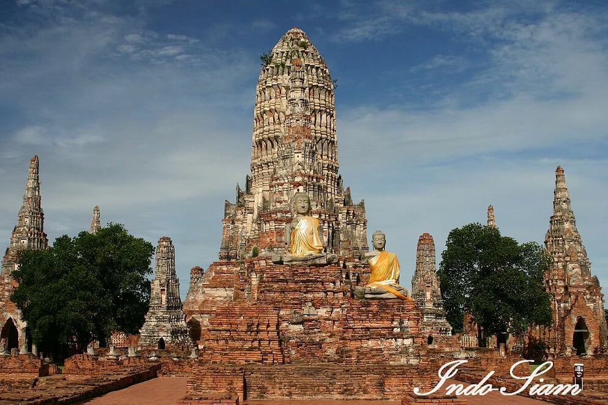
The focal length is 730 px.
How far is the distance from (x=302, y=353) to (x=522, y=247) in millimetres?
28657

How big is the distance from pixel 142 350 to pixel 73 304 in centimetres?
931

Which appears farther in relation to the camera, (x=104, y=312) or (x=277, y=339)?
(x=104, y=312)

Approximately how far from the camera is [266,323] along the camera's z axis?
1723 cm

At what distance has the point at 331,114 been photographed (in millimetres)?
53844

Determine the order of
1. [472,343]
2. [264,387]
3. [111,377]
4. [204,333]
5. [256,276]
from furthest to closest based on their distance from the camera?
[472,343]
[204,333]
[256,276]
[111,377]
[264,387]

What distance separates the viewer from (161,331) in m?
33.6

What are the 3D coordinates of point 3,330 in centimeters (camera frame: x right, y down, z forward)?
(-1823, 779, 4416)

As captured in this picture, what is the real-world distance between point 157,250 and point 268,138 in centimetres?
1933

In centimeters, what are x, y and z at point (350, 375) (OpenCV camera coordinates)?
(100, 373, 1562)

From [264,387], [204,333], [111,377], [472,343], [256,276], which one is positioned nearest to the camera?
[264,387]

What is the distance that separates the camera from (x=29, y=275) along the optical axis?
1592 inches

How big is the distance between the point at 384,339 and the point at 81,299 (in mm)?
24843

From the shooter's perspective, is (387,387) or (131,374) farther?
(131,374)

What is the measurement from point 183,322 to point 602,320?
2442 centimetres

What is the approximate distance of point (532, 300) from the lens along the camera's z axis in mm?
41281

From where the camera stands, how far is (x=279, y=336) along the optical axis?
1734 centimetres

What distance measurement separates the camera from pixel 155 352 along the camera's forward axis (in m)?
29.1

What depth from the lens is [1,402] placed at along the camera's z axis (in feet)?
44.8

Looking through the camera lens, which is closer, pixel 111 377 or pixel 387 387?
pixel 387 387

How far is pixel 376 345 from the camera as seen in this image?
57.0 feet

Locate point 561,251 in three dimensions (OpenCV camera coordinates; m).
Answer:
(16.18, 3.09, 45.62)

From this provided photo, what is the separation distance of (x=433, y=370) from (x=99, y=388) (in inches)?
320
